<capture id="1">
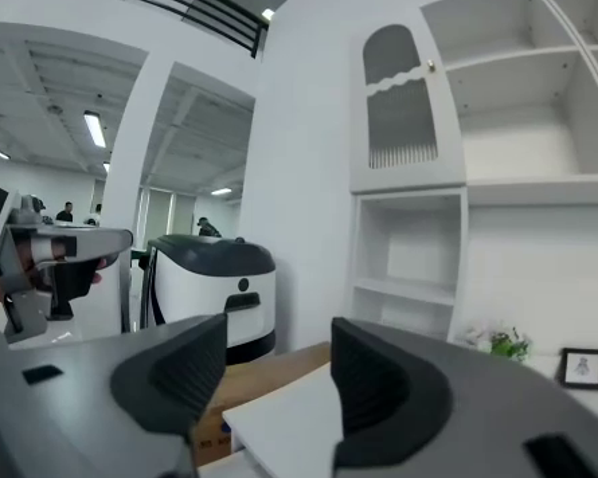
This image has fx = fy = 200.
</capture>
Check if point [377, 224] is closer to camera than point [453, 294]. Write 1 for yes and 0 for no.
0
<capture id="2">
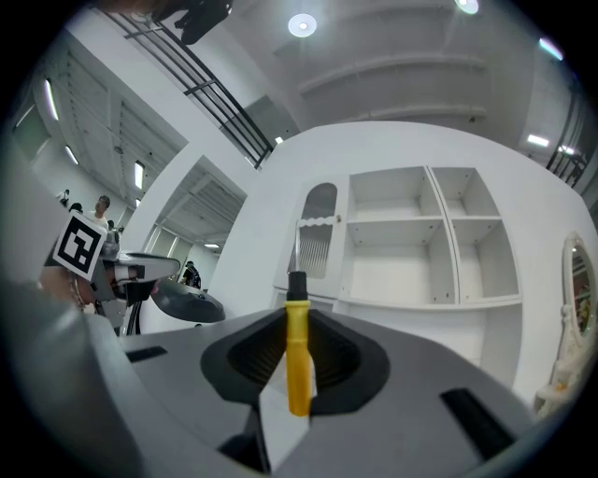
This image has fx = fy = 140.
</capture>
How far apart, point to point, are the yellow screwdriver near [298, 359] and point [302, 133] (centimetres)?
roughly 287cm
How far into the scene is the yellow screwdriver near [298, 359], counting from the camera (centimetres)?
roughly 10cm
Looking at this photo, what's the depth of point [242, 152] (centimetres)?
roughly 192cm
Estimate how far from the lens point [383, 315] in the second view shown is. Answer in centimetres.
roughly 56cm
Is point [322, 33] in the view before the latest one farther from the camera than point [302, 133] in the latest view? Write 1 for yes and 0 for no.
0
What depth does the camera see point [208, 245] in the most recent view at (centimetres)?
roughly 487cm
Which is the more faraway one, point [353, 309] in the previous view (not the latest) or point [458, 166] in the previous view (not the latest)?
point [353, 309] in the previous view (not the latest)
